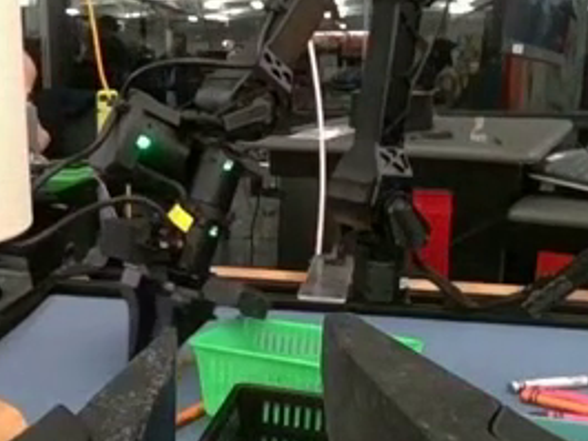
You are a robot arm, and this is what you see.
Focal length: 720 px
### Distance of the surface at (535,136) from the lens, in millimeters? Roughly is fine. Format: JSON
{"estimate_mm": 1242}

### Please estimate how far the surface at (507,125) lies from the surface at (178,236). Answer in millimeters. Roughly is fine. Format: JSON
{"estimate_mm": 826}

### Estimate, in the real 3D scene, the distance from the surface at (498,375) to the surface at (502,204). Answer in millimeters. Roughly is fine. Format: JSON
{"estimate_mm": 506}

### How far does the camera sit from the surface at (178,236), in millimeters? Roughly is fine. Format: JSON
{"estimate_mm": 594}

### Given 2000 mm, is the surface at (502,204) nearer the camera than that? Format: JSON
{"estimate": true}

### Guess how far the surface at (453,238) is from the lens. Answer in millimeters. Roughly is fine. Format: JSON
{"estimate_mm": 1143}

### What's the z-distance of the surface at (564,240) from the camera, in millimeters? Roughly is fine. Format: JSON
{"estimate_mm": 1061}

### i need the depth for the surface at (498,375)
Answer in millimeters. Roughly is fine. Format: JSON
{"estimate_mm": 644}

